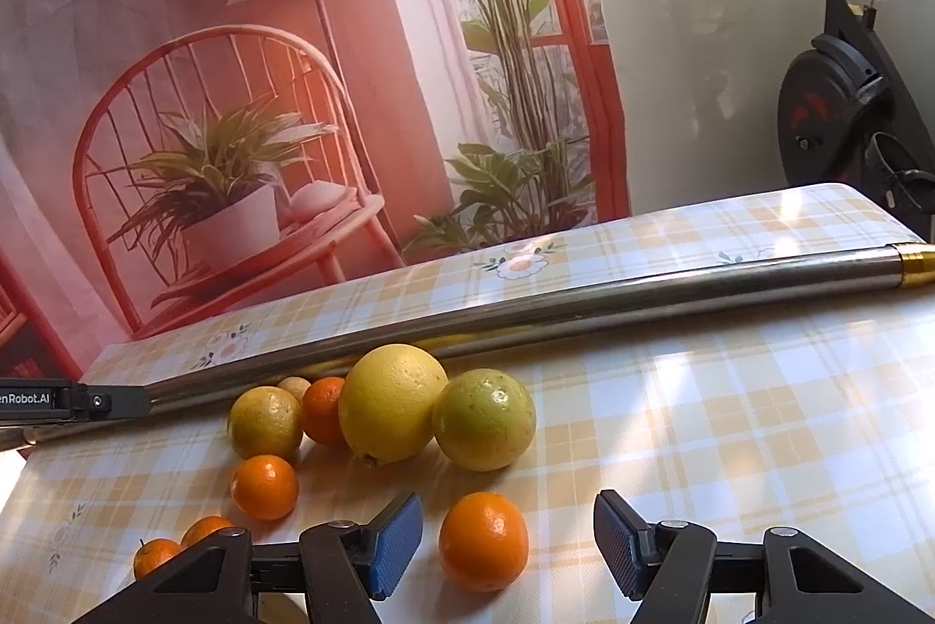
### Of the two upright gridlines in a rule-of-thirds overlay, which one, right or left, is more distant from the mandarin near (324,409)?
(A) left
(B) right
(B)

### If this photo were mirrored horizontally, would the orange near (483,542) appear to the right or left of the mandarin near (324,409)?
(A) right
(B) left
(B)

